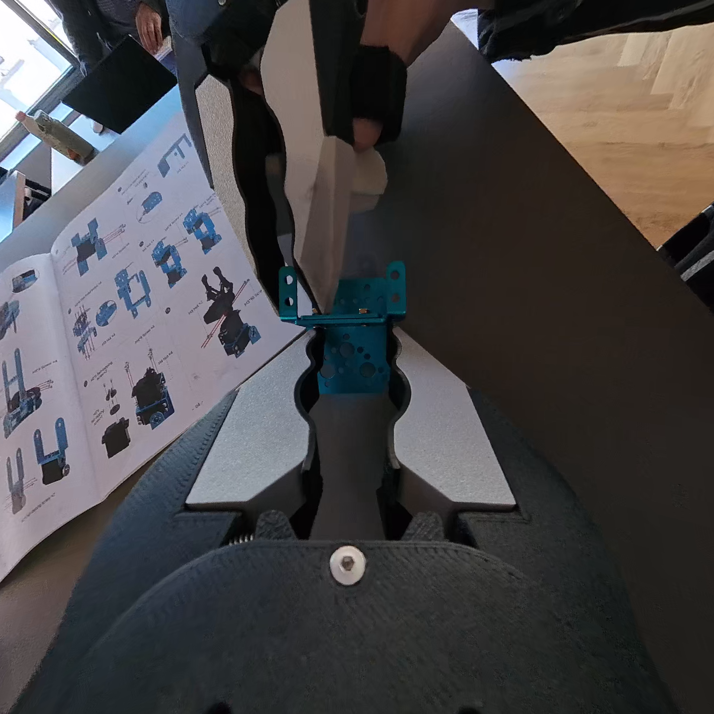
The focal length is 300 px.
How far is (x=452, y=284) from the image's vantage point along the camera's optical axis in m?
0.156

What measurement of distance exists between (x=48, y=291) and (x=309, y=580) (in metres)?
0.397

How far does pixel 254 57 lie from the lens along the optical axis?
12.6 cm

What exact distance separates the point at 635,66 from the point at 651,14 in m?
1.538

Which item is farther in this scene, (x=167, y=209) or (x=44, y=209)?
(x=44, y=209)

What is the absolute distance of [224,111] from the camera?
12.2cm

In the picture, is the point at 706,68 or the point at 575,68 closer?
the point at 706,68

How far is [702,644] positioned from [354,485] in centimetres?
13.0

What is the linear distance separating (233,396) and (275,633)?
6.2cm

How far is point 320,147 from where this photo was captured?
0.100 metres

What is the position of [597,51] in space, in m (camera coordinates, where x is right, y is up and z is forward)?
(0.916, 1.166, 1.143)

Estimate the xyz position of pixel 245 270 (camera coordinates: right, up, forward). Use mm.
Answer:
(-78, 61, 212)

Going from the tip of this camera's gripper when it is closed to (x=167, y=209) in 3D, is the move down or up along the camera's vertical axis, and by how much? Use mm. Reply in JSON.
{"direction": "up", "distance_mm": 114}

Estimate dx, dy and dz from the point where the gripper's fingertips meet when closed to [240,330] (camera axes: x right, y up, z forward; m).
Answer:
(-0.078, 0.004, 0.049)

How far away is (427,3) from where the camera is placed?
0.426 ft

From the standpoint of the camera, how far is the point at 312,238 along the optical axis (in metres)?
0.114

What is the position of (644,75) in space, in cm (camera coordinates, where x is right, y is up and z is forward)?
(101.8, 99.6, 106.0)

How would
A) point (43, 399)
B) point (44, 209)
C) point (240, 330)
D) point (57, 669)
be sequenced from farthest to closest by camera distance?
point (44, 209)
point (43, 399)
point (240, 330)
point (57, 669)

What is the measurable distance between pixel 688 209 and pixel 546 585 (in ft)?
4.571

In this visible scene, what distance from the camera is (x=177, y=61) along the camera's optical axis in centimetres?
13.1

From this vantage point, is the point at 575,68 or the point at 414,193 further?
the point at 575,68

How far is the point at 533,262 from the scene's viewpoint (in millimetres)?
144

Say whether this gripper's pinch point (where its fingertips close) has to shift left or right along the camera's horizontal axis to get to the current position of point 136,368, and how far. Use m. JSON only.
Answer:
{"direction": "left", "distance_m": 0.169}

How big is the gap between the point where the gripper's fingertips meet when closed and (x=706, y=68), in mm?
1715

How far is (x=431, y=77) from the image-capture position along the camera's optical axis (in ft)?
0.623

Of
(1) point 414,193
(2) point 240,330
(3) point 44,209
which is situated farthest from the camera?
(3) point 44,209

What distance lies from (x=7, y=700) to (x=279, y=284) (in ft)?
1.133
